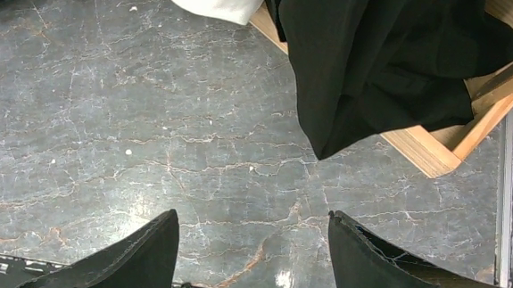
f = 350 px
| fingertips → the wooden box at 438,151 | 12.3 in |
